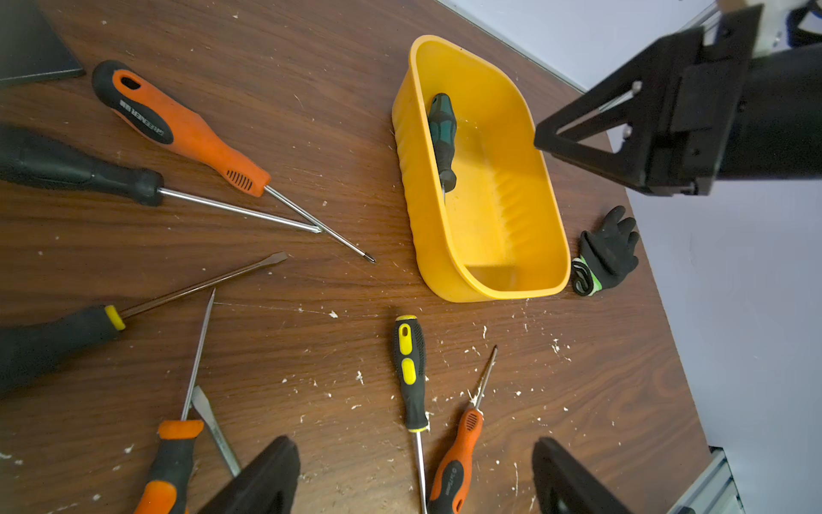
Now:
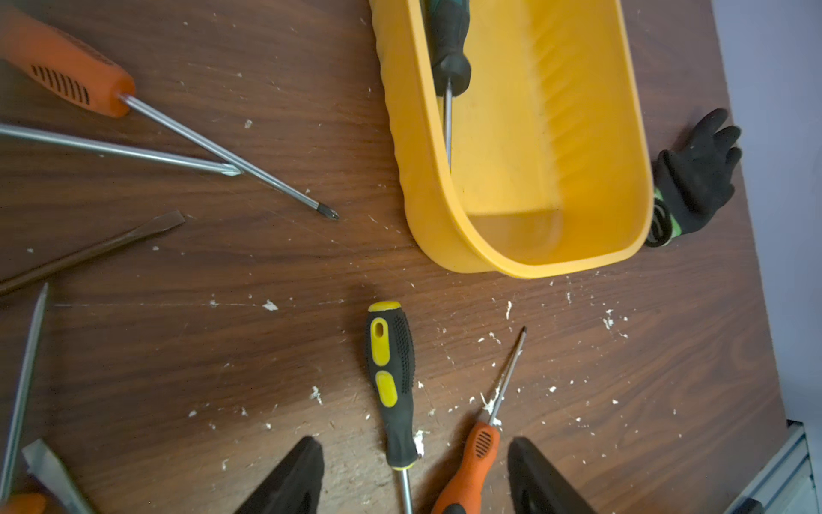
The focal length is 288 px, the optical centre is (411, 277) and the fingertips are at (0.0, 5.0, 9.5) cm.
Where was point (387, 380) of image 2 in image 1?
[409, 364]
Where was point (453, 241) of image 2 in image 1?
[451, 276]
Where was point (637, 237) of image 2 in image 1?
[561, 280]
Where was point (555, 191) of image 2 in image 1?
[511, 254]
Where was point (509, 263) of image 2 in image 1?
[487, 290]
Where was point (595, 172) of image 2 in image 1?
[535, 241]
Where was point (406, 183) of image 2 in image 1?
[418, 242]
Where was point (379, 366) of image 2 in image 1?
[404, 355]
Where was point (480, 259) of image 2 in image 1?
[468, 286]
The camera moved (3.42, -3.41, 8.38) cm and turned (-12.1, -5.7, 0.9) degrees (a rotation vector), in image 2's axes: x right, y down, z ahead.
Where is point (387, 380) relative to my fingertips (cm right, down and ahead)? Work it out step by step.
Match in image 1: (409, 364)
Lens distortion: small
With the camera's turn undone = (409, 364) rotated by (12.1, 5.7, -0.9) degrees = (438, 301)
Disparity in y = 301 - 380 = -79 px
Pixels from centre = 301 - 277 = 24 px
Depth = (focal length · move down - pixels from centre · move ahead) / disparity = (288 · (-3.41) - 24 · 8.38) / (-79) = (-982.08 - 201.12) / (-79) = -1183.2 / (-79) = 15.0 cm
Right of the camera ≈ -1.3 cm
Down from the camera ≈ 4.9 cm
Offset = (right, down, depth) - fingertips = (-1.3, 4.9, 15.0) - (0.0, 5.0, 9.5) = (-1.3, -0.1, 5.5) cm
Between the fingers? no
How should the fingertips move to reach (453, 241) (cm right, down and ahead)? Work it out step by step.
Match in image 1: (451, 276)
Lens distortion: small
With the camera's turn undone = (451, 276) rotated by (12.1, 5.7, -0.9) degrees = (482, 213)
Disparity in x = 482 - 453 = 29 px
Pixels from centre = 482 - 411 = 71 px
Depth = (focal length · move right - pixels from centre · move ahead) / disparity = (288 · 3.42 - 71 · 8.38) / 29 = (984.96 - 594.98) / 29 = 389.98 / 29 = 13.4 cm
Right of the camera = (x - centre x) · depth / focal length = (453 - 411) · 13.4 / 288 = 2.0 cm
Down from the camera = (y - centre y) · depth / focal length = (241 - 277) · 13.4 / 288 = -1.7 cm
Offset = (right, down, depth) - fingertips = (2.0, -1.7, 13.4) - (0.0, 5.0, 9.5) = (2.0, -6.7, 3.9) cm
Between the fingers? no
